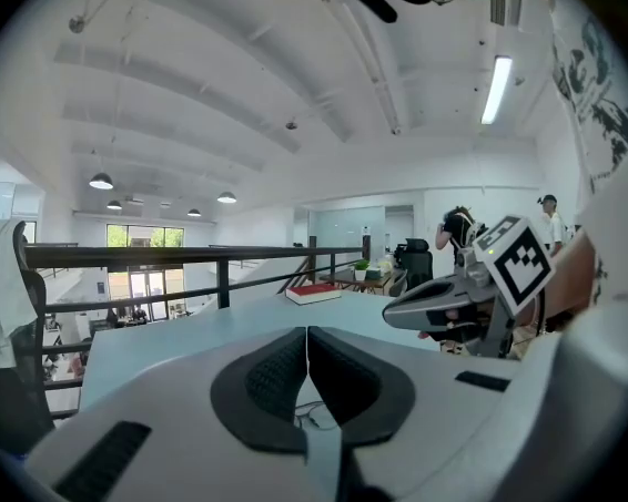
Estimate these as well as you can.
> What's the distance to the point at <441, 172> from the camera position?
9.1 ft
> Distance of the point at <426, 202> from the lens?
10.4 ft
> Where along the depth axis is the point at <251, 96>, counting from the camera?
7.6 ft
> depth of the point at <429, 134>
9.1 ft
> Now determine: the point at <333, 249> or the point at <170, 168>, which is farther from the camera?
the point at <170, 168>
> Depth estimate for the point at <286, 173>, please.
15.0 ft
